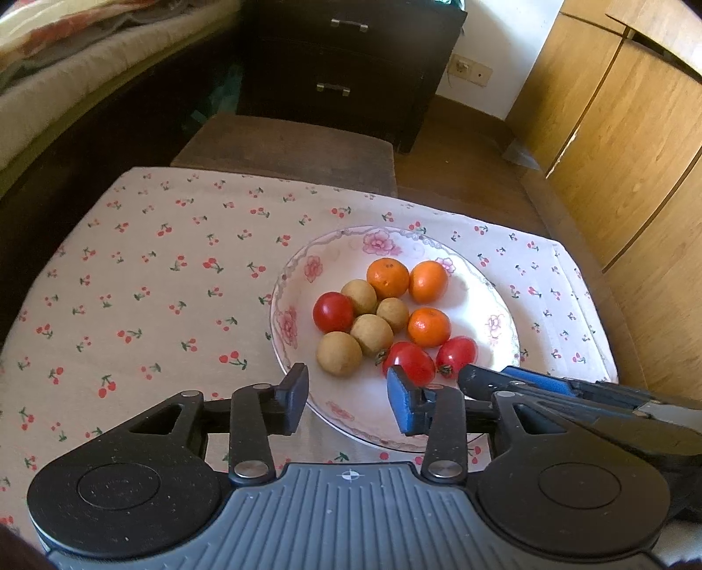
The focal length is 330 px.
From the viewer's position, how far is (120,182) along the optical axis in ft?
0.926

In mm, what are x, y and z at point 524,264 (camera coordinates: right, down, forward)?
(199, -39, 339)

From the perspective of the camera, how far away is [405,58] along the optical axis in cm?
66.8

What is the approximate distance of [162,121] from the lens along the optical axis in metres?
0.418

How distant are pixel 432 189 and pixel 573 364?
67.7cm

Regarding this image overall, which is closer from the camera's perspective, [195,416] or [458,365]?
[195,416]

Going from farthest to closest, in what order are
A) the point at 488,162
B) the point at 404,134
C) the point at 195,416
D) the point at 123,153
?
the point at 488,162 > the point at 404,134 > the point at 123,153 > the point at 195,416

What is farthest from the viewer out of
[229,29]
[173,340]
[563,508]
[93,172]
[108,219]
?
[229,29]

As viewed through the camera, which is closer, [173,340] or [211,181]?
[173,340]

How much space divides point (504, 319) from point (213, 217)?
0.267 metres

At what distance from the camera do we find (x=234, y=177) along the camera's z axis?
0.313m

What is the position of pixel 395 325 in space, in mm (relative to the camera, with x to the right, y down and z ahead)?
(31, 18, 229)

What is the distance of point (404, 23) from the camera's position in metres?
0.588

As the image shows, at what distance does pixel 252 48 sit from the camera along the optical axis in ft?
2.073

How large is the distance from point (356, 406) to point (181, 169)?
0.303 metres

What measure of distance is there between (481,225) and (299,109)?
2.223ft

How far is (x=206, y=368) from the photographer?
0.199 metres

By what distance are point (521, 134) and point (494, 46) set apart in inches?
14.11

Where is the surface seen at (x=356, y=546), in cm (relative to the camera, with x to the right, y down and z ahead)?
(0.1, 3.9, 4.2)

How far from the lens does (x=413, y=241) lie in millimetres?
275

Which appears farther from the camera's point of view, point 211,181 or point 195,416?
point 211,181

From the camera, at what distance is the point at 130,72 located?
0.292 m

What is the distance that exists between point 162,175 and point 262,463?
344 mm
